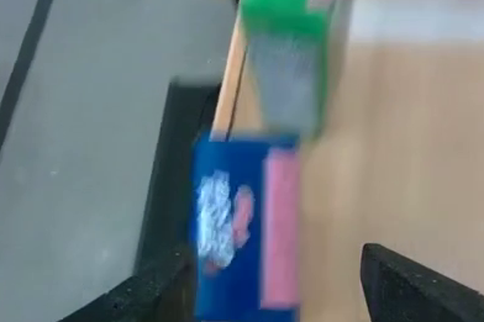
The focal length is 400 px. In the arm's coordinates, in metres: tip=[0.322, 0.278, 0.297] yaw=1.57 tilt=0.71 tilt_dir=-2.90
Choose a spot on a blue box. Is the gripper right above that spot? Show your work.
Blue box: at (243, 231)
Going straight down, the gripper lands at: (291, 274)
Error right in the picture ≈ -0.016 m
Error up in the picture ≈ 0.015 m
Picture right, in the arm's axes = (cos(yaw), sin(yaw)) = (cos(1.57), sin(1.57)) = (0.001, 1.000)
Picture up, in the arm's axes = (-sin(yaw), cos(yaw)) = (-1.000, 0.001)
Move = error right * picture right + error up * picture up = -0.016 * (0.001, 1.000) + 0.015 * (-1.000, 0.001) = (-0.015, -0.016) m
Target = tip + move = (0.322, 0.278) + (-0.015, -0.016) = (0.307, 0.262) m
Distance to move = sqrt((-0.015)^2 + (-0.016)^2) = 0.022 m
Lined up (within 0.02 m)? 0.022 >= 0.02, so no
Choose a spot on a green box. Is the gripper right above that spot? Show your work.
Green box: at (293, 38)
Going straight down, the gripper lands at: (291, 274)
Error right in the picture ≈ 0.004 m
Error up in the picture ≈ 0.108 m
Picture right, in the arm's axes = (cos(yaw), sin(yaw)) = (cos(1.57), sin(1.57)) = (0.001, 1.000)
Picture up, in the arm's axes = (-sin(yaw), cos(yaw)) = (-1.000, 0.001)
Move = error right * picture right + error up * picture up = 0.004 * (0.001, 1.000) + 0.108 * (-1.000, 0.001) = (-0.108, 0.004) m
Target = tip + move = (0.322, 0.278) + (-0.108, 0.004) = (0.214, 0.282) m
Distance to move = sqrt((-0.108)^2 + 0.004^2) = 0.108 m
Lined up (within 0.02 m)? 0.108 >= 0.02, so no
